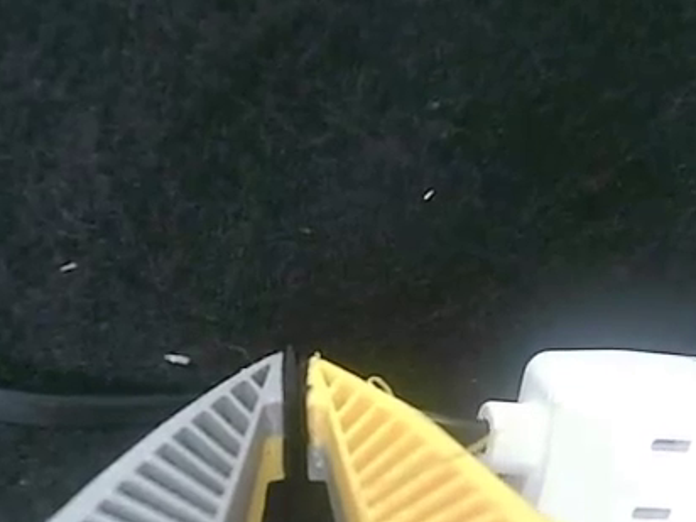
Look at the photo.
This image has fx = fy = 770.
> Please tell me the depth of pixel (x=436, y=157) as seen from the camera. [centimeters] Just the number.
11.5
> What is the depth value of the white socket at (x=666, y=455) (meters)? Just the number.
0.111
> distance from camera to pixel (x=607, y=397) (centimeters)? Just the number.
11.0
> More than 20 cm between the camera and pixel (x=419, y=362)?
No
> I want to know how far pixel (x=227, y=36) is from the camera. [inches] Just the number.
4.2
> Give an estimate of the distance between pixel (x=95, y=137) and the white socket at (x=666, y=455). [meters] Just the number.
0.093
